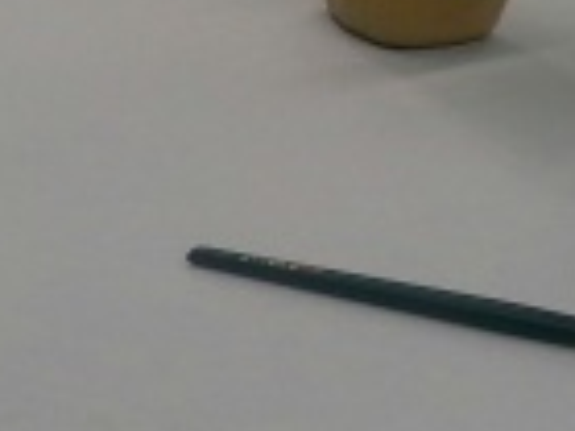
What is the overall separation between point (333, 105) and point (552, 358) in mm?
150

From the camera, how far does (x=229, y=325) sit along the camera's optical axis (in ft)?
0.795

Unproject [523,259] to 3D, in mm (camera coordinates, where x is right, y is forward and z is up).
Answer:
(72, 295, -14)

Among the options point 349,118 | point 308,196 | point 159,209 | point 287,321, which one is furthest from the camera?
point 349,118

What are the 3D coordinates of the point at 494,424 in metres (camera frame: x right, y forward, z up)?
(0.049, 0.228, -0.051)

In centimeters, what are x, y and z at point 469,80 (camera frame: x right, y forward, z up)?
(7.6, 40.7, 5.7)

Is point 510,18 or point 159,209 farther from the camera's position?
point 510,18

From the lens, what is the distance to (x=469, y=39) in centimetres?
44.0

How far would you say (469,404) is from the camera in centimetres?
23.3

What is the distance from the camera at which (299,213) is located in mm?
296

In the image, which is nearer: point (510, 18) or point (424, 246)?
point (424, 246)

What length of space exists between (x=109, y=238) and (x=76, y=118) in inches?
3.07

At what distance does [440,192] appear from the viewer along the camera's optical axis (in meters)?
0.322

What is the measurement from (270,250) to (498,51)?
0.214 meters

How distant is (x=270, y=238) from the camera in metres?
0.281

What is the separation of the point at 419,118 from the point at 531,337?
134 millimetres

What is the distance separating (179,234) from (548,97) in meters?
0.199

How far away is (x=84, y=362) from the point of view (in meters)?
0.220

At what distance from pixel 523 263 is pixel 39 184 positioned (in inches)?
6.06

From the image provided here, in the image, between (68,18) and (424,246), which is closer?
(424,246)

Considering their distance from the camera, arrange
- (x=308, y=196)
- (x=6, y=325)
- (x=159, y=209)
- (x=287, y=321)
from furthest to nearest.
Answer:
(x=308, y=196)
(x=159, y=209)
(x=287, y=321)
(x=6, y=325)

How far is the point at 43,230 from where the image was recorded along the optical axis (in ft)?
0.868

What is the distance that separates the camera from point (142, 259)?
0.261 meters
